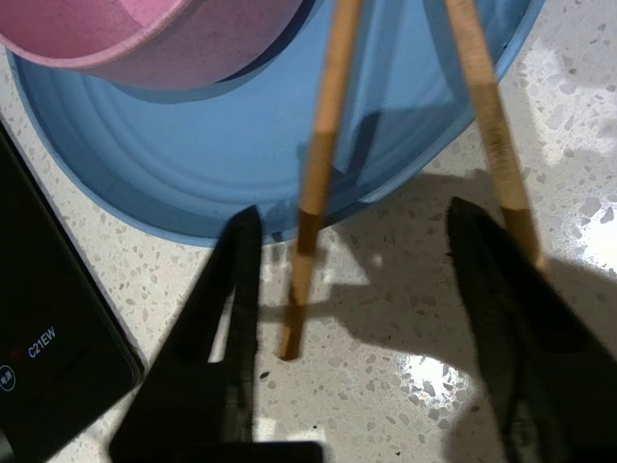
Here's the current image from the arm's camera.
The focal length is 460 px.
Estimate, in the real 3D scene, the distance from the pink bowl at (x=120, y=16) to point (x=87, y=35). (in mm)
About 22 mm.
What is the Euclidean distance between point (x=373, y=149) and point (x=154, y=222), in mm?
About 81 mm.
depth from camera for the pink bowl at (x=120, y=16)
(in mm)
About 189 mm.
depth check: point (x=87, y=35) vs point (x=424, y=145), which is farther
Point (x=87, y=35).
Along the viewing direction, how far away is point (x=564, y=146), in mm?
About 140 mm.
